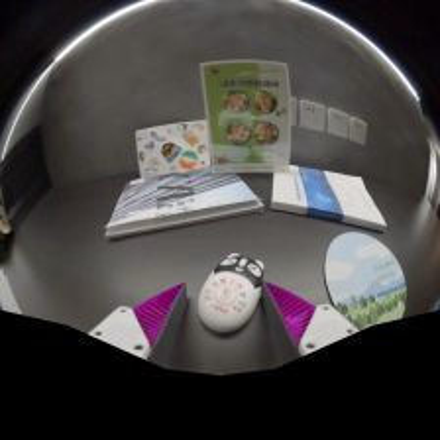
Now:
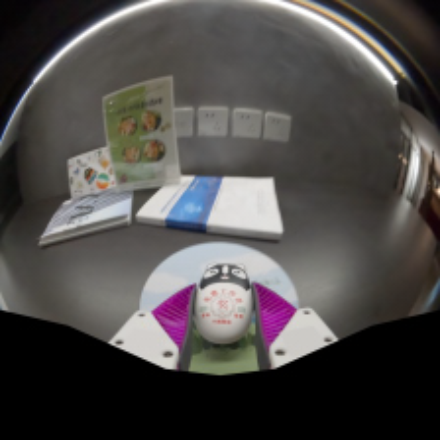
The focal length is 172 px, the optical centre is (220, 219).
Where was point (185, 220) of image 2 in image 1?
[326, 210]
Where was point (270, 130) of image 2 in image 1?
[353, 133]
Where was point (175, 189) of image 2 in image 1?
[291, 177]
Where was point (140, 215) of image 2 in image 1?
[277, 201]
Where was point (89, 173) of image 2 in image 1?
[169, 149]
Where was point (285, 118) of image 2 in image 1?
[363, 124]
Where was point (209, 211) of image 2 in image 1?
[338, 202]
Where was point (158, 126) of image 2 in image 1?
[273, 109]
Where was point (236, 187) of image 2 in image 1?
[339, 182]
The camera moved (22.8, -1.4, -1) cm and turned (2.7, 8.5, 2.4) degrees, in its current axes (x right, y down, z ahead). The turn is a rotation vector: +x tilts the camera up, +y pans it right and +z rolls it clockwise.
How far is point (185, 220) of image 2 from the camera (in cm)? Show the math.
Same point in image 1: (326, 210)
Lens distortion: too large to triangulate
Estimated depth ~ 32.6 cm
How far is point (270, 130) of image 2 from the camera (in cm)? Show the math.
Same point in image 1: (353, 133)
Lens distortion: too large to triangulate
Estimated depth ~ 47.7 cm
